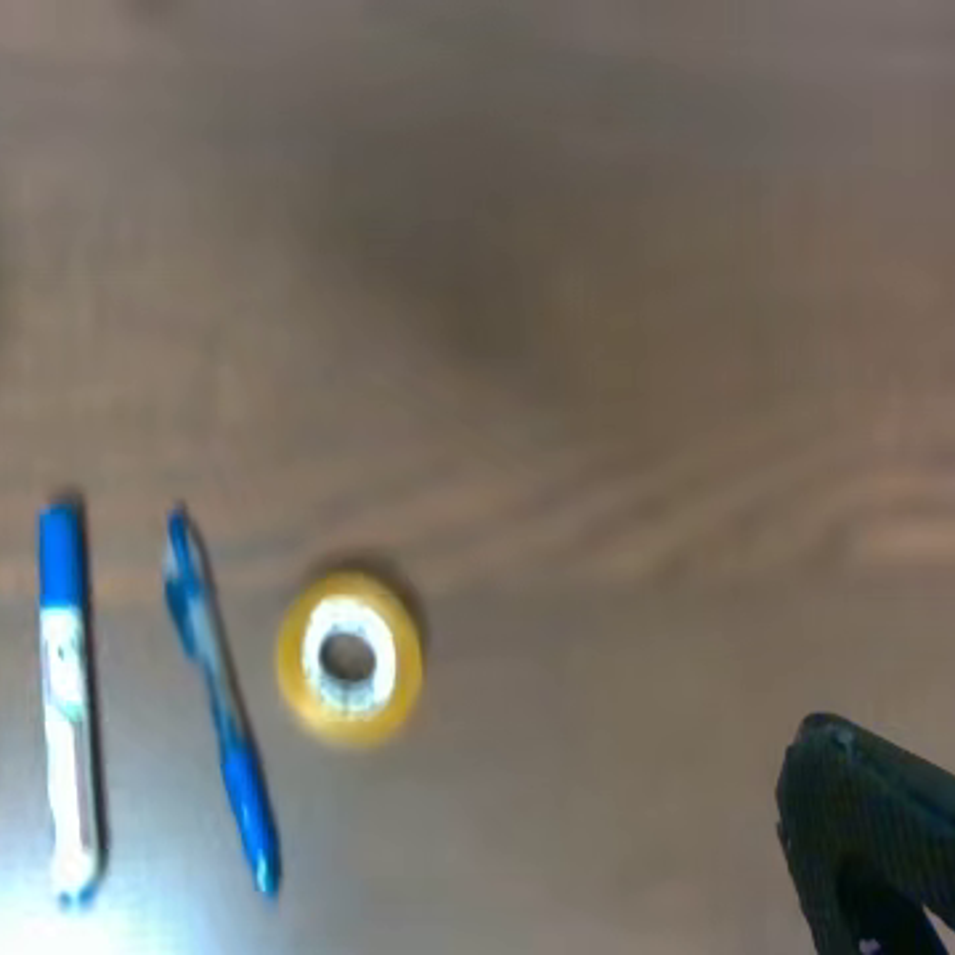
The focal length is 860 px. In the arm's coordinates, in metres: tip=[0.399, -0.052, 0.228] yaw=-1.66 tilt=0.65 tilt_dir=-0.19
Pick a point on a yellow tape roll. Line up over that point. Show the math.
Yellow tape roll: pixel (348, 659)
Going straight down, the gripper lands at: (310, 700)
Error right in the image ≈ 0.015 m
Error up in the image ≈ 0.014 m
Image right, in the arm's axes = (cos(yaw), sin(yaw)) = (cos(-1.66), sin(-1.66)) = (-0.089, -0.996)
Image up, in the arm's axes = (-sin(yaw), cos(yaw)) = (0.996, -0.089)
Move = error right * image right + error up * image up = 0.015 * (-0.089, -0.996) + 0.014 * (0.996, -0.089) = (0.013, -0.016) m
New position = tip + move = (0.399, -0.052) + (0.013, -0.016) = (0.412, -0.068) m
Distance to move = sqrt(0.013^2 + (-0.016)^2) = 0.021 m
Lined up already (within 0.02 m)? 0.021 >= 0.02, so no
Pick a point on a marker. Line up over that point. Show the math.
Marker: pixel (64, 680)
Going straight down, the gripper lands at: (310, 700)
Error right in the image ≈ -0.088 m
Error up in the image ≈ 0.005 m
Image right, in the arm's axes = (cos(yaw), sin(yaw)) = (cos(-1.66), sin(-1.66)) = (-0.089, -0.996)
Image up, in the arm's axes = (-sin(yaw), cos(yaw)) = (0.996, -0.089)
Move = error right * image right + error up * image up = -0.088 * (-0.089, -0.996) + 0.005 * (0.996, -0.089) = (0.013, 0.087) m
New position = tip + move = (0.399, -0.052) + (0.013, 0.087) = (0.412, 0.035) m
Distance to move = sqrt(0.013^2 + 0.087^2) = 0.088 m
Lined up already (within 0.02 m)? 0.088 >= 0.02, so no
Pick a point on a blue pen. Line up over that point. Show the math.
Blue pen: pixel (189, 592)
Going straight down, the gripper lands at: (310, 700)
Error right in the image ≈ -0.046 m
Error up in the image ≈ 0.038 m
Image right, in the arm's axes = (cos(yaw), sin(yaw)) = (cos(-1.66), sin(-1.66)) = (-0.089, -0.996)
Image up, in the arm's axes = (-sin(yaw), cos(yaw)) = (0.996, -0.089)
Move = error right * image right + error up * image up = -0.046 * (-0.089, -0.996) + 0.038 * (0.996, -0.089) = (0.042, 0.042) m
New position = tip + move = (0.399, -0.052) + (0.042, 0.042) = (0.441, -0.010) m
Distance to move = sqrt(0.042^2 + 0.042^2) = 0.059 m
Lined up already (within 0.02 m)? 0.059 >= 0.02, so no
